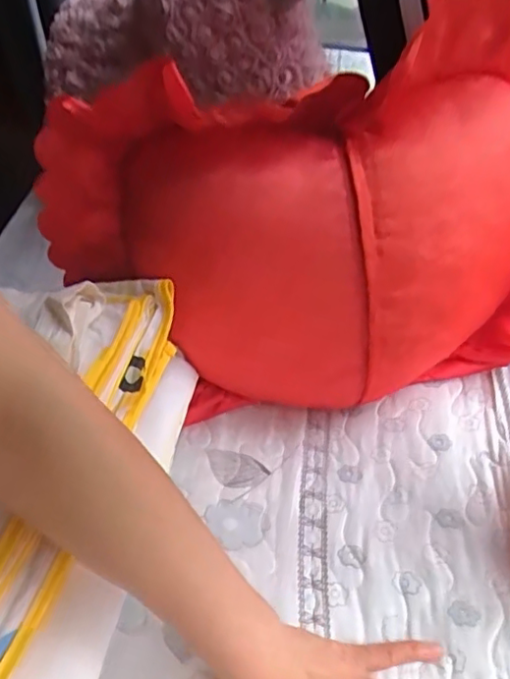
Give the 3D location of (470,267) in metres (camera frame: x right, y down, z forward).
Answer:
(0.165, -0.054, 0.487)

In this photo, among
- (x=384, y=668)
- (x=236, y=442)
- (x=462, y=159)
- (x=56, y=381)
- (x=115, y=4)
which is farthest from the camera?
(x=115, y=4)

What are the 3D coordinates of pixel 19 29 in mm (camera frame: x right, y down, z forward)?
(-352, -459, 979)

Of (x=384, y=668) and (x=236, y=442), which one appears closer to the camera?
(x=384, y=668)

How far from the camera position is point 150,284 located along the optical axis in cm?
48.9

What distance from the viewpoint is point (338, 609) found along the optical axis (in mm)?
448

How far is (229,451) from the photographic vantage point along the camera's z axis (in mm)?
548

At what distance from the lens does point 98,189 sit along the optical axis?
0.48m

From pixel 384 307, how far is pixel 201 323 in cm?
14.3

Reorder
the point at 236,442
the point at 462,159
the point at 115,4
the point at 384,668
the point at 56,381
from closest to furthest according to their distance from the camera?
the point at 56,381 → the point at 384,668 → the point at 462,159 → the point at 236,442 → the point at 115,4

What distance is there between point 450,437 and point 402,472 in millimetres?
59

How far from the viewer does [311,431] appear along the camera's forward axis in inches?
22.18

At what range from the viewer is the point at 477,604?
0.43 meters

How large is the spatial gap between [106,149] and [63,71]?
1.054 feet

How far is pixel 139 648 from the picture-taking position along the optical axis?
42.4 cm

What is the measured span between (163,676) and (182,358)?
23.9cm

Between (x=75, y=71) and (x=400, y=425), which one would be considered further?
(x=75, y=71)

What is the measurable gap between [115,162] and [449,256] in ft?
0.84

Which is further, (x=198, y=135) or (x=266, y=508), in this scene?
(x=266, y=508)

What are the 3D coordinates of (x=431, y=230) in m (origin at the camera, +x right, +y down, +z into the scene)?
(0.132, -0.081, 0.476)

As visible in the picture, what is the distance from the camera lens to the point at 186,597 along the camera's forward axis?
13.03 inches

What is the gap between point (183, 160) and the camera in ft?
1.48

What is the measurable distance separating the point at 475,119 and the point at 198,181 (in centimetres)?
21.3
